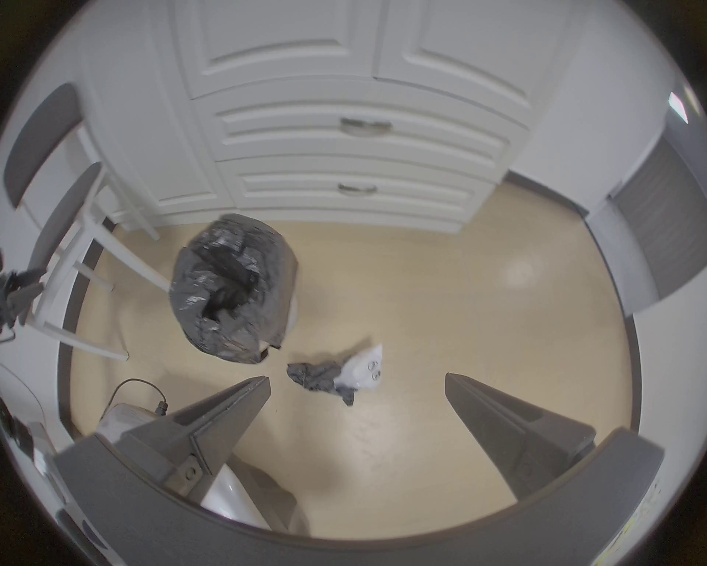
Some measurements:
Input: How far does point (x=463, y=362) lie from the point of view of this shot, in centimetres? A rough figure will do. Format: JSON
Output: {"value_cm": 48}
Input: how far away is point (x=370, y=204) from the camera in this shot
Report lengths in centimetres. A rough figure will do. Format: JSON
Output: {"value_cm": 56}
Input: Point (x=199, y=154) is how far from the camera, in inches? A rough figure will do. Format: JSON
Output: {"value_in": 14}
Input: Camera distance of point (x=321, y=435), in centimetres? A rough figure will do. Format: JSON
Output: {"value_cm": 38}
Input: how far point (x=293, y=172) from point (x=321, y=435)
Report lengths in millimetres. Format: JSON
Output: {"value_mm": 672}
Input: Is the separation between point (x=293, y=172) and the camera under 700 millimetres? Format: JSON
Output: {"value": true}
